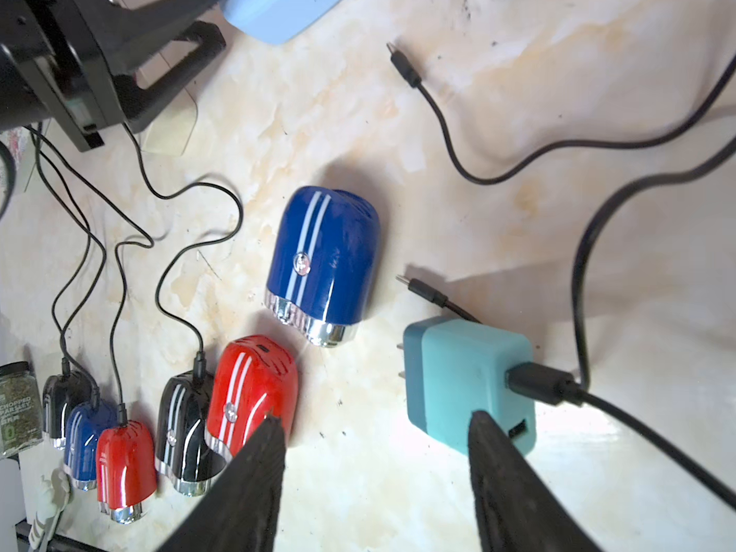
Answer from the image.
Prompt: Sweeping a vertical line from the image's left edge toward its right, would it reach the teal charger before the blue shaver @ x=329, y=259?
Response: No

Prompt: If the red shaver @ x=251, y=390 stays put and the teal charger is nudged sideways toward it, is the teal charger nudged left or right?
Response: Left

Prompt: Would lifting the black shaver @ x=183, y=422 straight up in the picture leave it on the right side of the image?
Response: No

Prompt: If depth is the z coordinate along the optical axis, pointing away from the lens, is the depth of the red shaver @ x=251, y=390 lower than that of the teal charger?
Response: No

Prompt: If the items were listed from top to bottom as they appear in the image, would the blue shaver @ x=329, y=259 come before the teal charger?
Response: Yes

Prompt: If the photo is revealed on screen with a downward wipe, which of the teal charger or the blue shaver @ x=329, y=259 shows up first?
Response: The blue shaver

